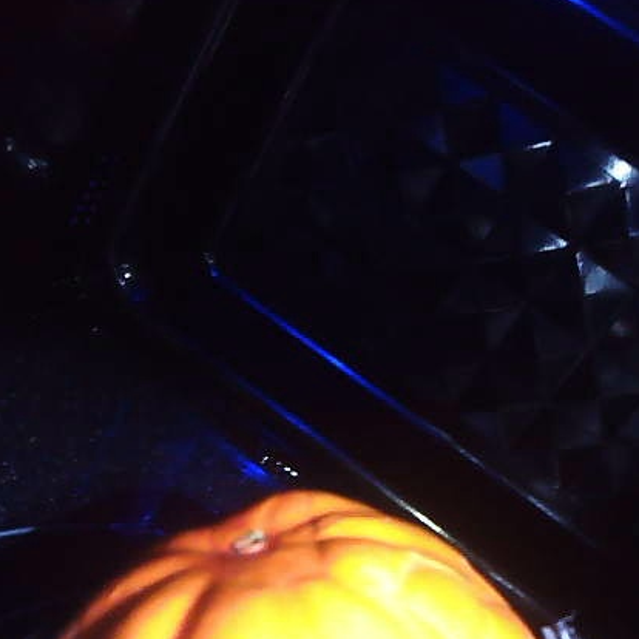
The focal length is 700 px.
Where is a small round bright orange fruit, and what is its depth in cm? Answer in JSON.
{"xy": [290, 621], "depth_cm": 7.9}
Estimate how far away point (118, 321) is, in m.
0.259
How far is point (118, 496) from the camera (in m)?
0.196
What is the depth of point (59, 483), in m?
0.188
